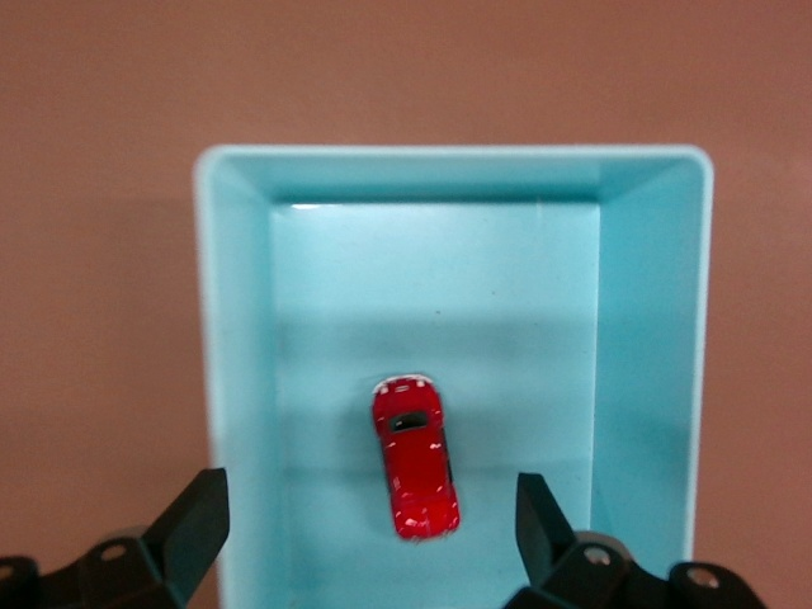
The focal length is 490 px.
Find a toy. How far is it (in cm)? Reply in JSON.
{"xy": [414, 454], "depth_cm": 29.4}
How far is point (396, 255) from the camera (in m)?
0.329
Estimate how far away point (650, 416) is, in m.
0.283
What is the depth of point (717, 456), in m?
0.355
